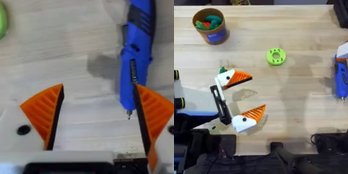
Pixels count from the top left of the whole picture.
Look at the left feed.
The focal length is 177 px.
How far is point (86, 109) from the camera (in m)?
0.375
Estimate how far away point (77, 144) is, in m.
0.404
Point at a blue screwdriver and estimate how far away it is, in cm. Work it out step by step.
Location: (138, 44)
Opposite edges: (121, 57), (152, 60)
Size in the image = sqrt((152 - 121)^2 + (60 - 57)^2) = 31 px
Real size ≈ 5.3 cm
Distance = focal length * real size / size in the image = 177 * 5.3 / 31 = 30.3 cm
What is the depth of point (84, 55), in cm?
34.1
